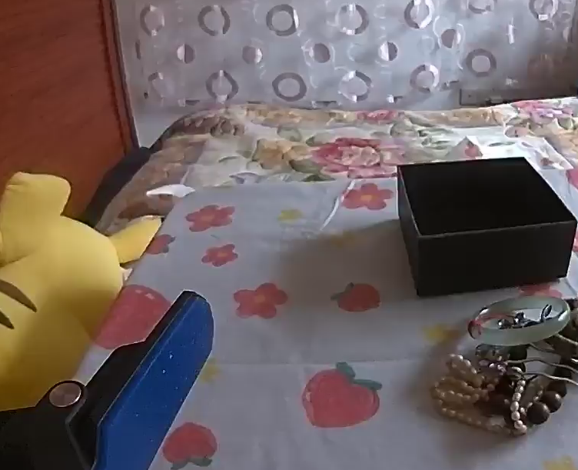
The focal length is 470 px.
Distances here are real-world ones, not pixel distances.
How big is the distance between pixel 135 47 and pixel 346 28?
1.056 metres

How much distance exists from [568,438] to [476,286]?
0.149 meters

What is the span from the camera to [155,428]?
0.090 metres

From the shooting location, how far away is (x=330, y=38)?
205.3 centimetres

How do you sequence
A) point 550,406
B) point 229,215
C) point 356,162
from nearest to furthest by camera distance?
point 550,406
point 229,215
point 356,162

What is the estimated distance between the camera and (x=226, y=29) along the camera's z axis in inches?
81.82

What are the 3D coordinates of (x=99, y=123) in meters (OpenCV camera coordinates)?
(-0.536, -0.280, 1.213)

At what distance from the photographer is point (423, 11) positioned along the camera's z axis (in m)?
1.939

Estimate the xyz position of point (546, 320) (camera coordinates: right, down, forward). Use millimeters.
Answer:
(160, 60, 268)

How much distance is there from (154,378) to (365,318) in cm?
27.4

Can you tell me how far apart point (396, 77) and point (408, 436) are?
210.5 cm

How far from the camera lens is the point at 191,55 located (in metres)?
2.157

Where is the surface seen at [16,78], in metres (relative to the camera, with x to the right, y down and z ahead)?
(-0.589, -0.285, 0.834)

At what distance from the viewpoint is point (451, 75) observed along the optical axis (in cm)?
208.7

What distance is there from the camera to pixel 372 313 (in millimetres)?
353

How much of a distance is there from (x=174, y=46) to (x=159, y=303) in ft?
6.683

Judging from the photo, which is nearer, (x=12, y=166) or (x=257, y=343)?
(x=257, y=343)

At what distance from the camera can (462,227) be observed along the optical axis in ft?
1.414

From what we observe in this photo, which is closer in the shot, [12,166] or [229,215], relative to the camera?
[229,215]

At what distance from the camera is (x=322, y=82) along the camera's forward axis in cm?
217.5

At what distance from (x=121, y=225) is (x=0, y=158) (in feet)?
0.971

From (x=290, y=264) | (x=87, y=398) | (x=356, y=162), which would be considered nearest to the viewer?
(x=87, y=398)

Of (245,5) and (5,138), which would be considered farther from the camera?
(245,5)
